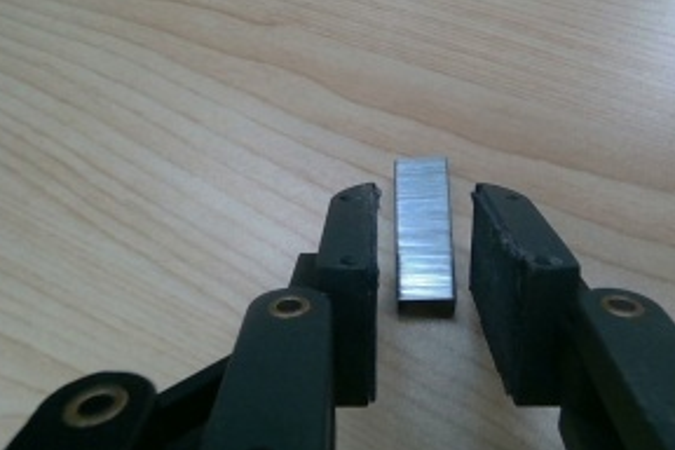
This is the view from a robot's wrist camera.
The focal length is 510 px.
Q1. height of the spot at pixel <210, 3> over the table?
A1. 0.0cm

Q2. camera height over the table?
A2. 10.9cm

